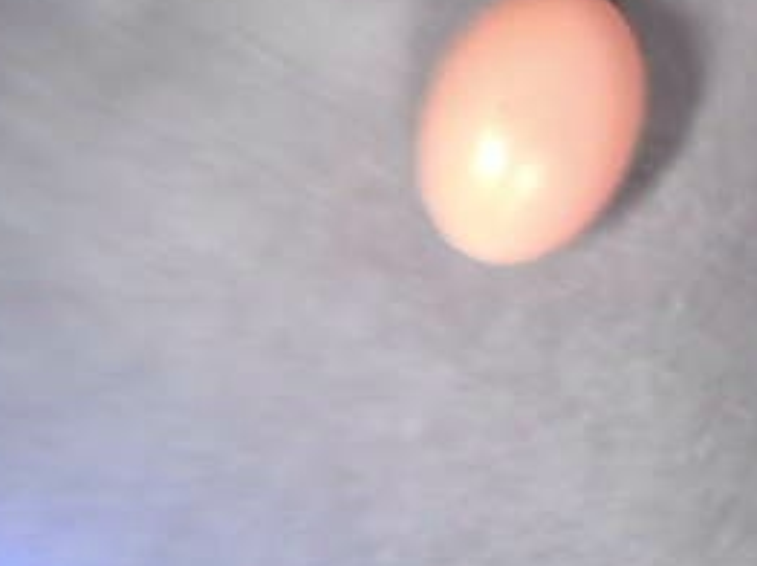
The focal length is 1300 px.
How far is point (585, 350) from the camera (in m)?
0.284
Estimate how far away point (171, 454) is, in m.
0.311
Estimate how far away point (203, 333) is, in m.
0.310
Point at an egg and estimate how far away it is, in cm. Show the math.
Location: (533, 119)
Edge pixels: (435, 73), (628, 169)
Size in pixels = √((628 - 435)² + (169 - 73)²) = 216 px
Actual size ≈ 4.4 cm
Distance from the camera = focal length × actual size / size in pixels = 1300 × 4.4 / 216 = 26.5 cm
